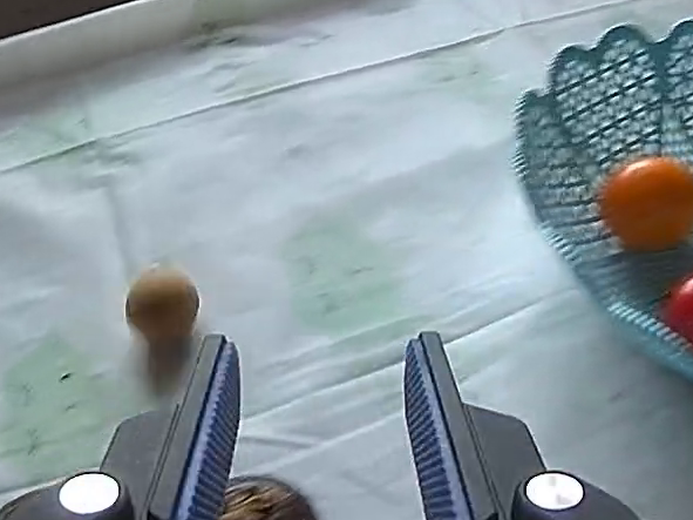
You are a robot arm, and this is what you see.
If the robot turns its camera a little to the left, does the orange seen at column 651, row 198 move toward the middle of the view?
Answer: no
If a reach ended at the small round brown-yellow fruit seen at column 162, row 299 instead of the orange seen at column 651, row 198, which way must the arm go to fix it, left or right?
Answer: right
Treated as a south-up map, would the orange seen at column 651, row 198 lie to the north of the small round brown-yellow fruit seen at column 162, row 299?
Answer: no
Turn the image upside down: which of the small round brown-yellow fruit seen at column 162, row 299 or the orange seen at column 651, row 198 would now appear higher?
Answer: the small round brown-yellow fruit
